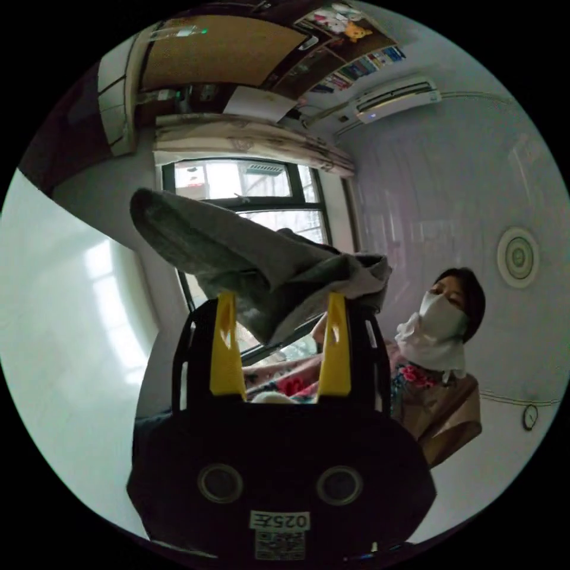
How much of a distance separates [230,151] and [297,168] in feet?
4.78

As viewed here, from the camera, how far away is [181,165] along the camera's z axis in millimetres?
1238

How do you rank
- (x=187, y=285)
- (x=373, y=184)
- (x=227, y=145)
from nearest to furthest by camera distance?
(x=227, y=145) → (x=187, y=285) → (x=373, y=184)

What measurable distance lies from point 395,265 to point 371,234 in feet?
1.94

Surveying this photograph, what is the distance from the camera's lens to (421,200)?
5.106 feet

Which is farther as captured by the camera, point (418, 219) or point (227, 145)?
point (418, 219)

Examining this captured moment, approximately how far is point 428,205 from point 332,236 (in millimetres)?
1573

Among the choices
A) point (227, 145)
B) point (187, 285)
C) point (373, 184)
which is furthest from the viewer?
point (373, 184)

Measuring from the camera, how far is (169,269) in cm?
105.0

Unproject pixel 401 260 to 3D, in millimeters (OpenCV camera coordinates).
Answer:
(1620, -421, 2076)

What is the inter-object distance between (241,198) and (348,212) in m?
1.55

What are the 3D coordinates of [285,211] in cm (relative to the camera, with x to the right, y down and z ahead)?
(-4.7, -109.7, 218.9)

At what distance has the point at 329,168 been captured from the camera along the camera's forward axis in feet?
5.69

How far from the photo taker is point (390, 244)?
2126mm

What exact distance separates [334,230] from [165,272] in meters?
2.41

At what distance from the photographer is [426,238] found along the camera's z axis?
5.546 ft

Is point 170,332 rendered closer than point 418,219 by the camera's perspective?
Yes

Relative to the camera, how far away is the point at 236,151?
1.01m

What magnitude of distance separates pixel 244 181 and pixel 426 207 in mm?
2338

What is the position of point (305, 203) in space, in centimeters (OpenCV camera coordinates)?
(24.2, -127.1, 228.8)

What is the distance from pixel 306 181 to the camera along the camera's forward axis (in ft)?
7.46

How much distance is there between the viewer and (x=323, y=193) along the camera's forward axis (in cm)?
242.9

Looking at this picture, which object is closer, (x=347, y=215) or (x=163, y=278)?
(x=163, y=278)
